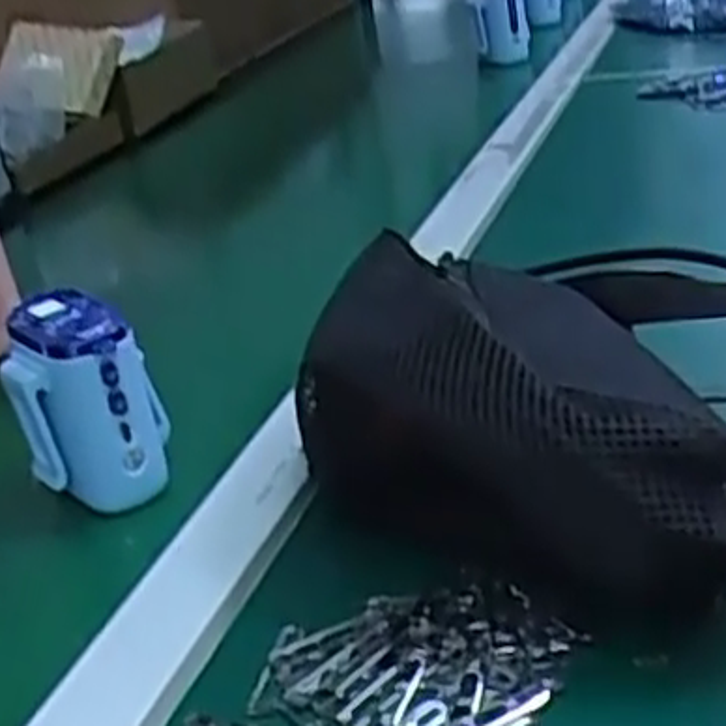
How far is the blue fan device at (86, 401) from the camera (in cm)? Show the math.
Endpoints: (48, 291), (122, 512)
Actual size ≈ 10.1 cm
Size in pixels = √((122 - 48)² + (512 - 291)²) = 233 px
Focal length ≈ 1220 px
Distance from the camera = focal length · actual size / size in pixels = 1220 · 10.1 / 233 = 52.9 cm
